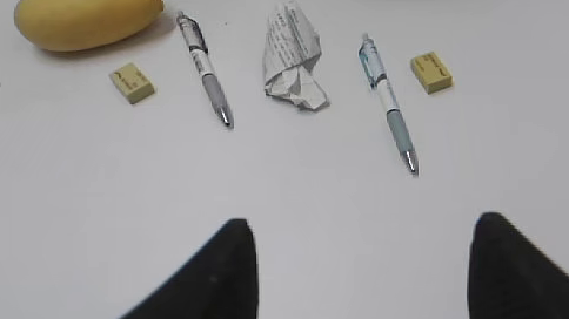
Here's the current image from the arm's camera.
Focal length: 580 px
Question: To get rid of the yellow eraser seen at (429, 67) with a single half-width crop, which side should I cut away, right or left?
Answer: right

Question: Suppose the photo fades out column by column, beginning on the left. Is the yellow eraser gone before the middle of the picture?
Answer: no

